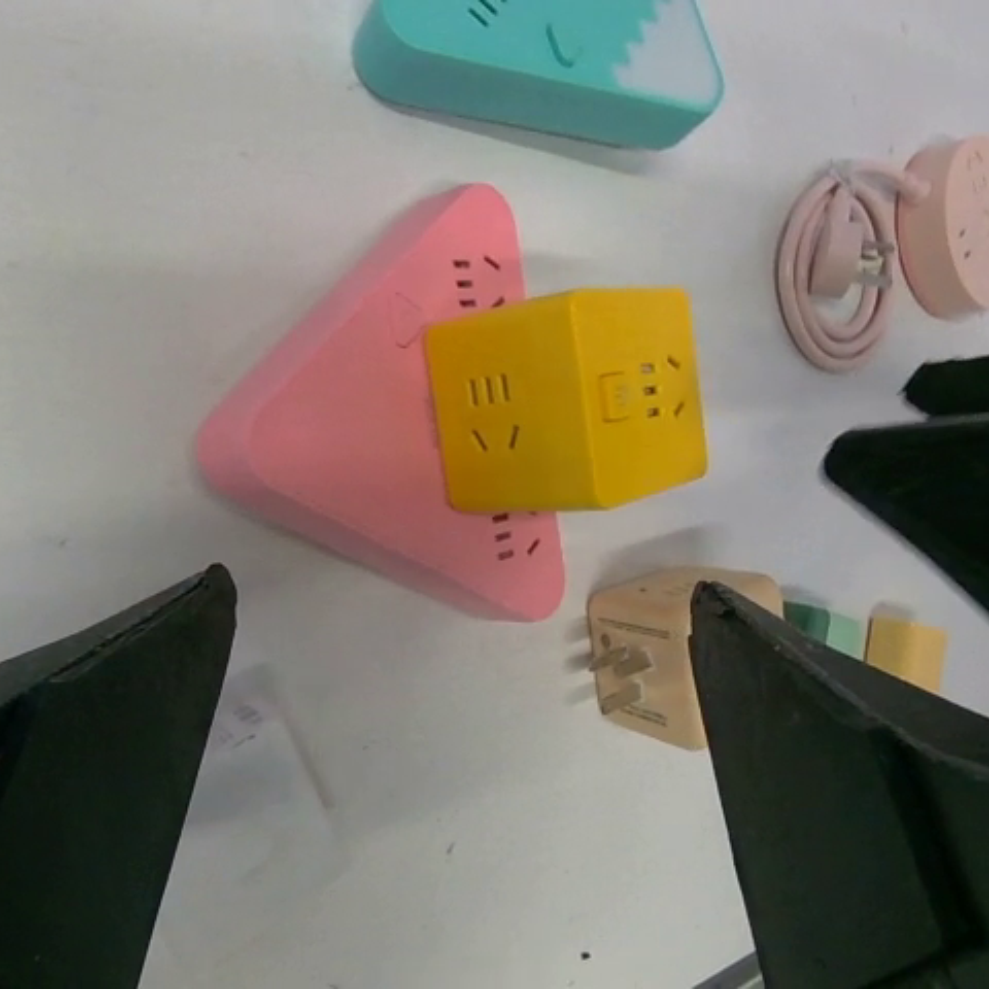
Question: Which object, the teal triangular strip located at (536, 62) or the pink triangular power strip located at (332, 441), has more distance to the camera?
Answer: The teal triangular strip.

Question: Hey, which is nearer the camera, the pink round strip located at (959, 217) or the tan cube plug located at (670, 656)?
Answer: The tan cube plug.

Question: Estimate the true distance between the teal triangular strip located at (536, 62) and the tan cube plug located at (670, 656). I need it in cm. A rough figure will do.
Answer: 21 centimeters.

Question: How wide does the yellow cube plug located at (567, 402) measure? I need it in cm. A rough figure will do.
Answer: 8 centimeters.

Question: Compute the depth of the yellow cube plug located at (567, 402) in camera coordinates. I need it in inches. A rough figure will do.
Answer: 8 inches.

